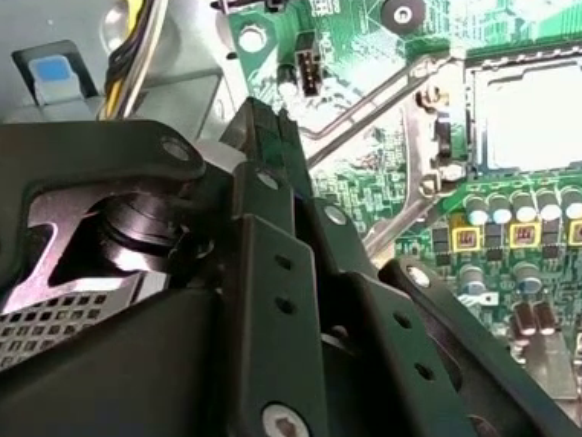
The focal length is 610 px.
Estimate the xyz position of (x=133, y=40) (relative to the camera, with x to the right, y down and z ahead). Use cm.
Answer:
(-4.5, -5.0, 17.0)

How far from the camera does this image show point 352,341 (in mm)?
104

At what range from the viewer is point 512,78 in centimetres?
18.1

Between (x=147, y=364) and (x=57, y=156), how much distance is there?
0.133 feet

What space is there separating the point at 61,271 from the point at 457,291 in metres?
0.177

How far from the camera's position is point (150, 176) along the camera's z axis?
107 millimetres

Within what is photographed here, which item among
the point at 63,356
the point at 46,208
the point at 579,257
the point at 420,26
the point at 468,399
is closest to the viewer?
the point at 63,356

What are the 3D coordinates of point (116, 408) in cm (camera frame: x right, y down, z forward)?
(-1.9, 2.1, 6.5)

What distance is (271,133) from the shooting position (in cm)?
15.9

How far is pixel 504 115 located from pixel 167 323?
139mm

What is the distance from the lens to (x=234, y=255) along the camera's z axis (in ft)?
0.322

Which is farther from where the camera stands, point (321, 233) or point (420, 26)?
point (420, 26)

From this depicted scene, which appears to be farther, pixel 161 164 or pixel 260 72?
pixel 260 72

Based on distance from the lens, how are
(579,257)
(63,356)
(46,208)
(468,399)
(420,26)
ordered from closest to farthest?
(63,356) → (46,208) → (468,399) → (420,26) → (579,257)

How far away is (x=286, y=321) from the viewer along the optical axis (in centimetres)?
8.5

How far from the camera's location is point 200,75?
8.11 inches

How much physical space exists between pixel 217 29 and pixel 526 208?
0.379 feet

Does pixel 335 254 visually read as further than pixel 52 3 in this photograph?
No

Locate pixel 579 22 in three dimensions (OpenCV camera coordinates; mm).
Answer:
(76, -52, 174)

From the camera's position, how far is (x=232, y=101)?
21.0 centimetres

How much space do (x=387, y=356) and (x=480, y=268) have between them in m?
0.157

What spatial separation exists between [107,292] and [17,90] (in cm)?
13.9

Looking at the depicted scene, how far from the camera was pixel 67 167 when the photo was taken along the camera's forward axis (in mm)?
94
